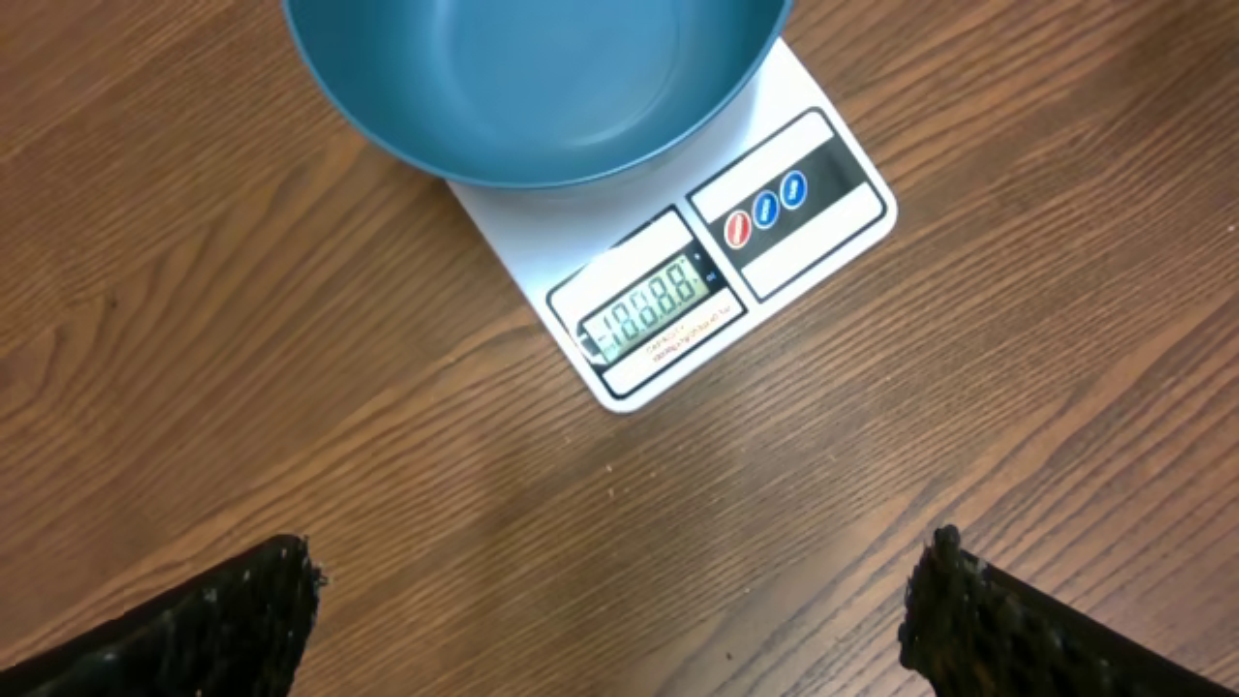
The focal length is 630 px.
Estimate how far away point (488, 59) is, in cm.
26.2
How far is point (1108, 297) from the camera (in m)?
0.270
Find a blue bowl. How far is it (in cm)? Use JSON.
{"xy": [517, 93], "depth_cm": 26.3}
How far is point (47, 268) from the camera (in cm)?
30.9
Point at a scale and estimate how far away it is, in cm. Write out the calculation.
Location: (661, 258)
Opposite edges: (533, 304), (829, 102)
Span in pixels = √((829 - 533)² + (304 - 102)²) = 358 px
Real span ≈ 15.1 cm
Depth = focal length × real span / span in pixels = 630 × 15.1 / 358 = 26.6 cm
